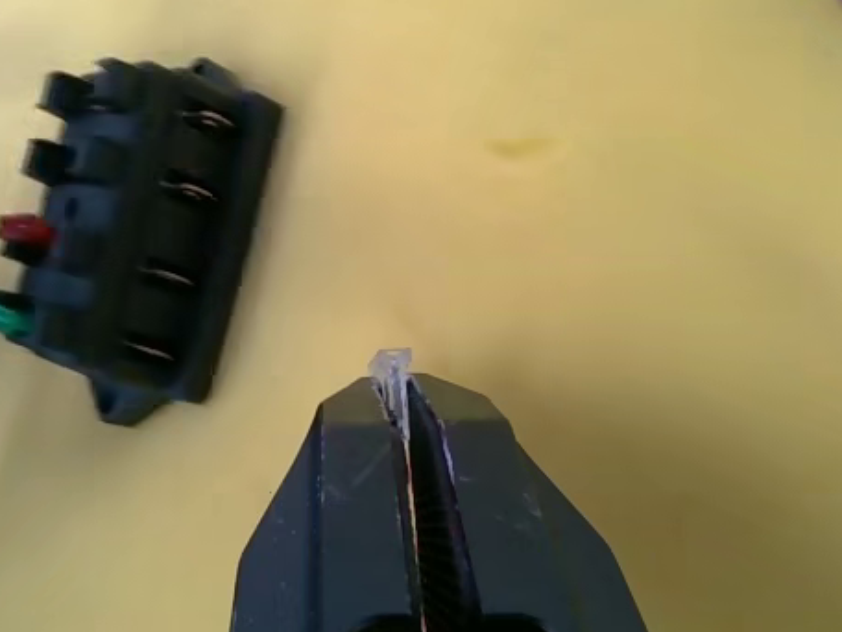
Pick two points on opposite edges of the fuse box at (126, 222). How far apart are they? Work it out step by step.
Real span: about 6.3 cm
Opposite edges: (85, 376), (168, 70)
Apparent span = sqrt((168 - 85)^2 + (376 - 70)^2) = 317 px
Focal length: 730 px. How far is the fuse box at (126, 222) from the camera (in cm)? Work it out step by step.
Depth = focal length * real span / apparent span = 730 * 6.3 / 317 = 14.5 cm
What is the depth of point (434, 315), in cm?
11.5
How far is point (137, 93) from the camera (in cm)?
14.2
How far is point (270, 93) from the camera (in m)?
0.160
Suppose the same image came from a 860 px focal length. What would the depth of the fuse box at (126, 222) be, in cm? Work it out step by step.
Depth = focal length * real span / apparent span = 860 * 6.3 / 317 = 17.1 cm
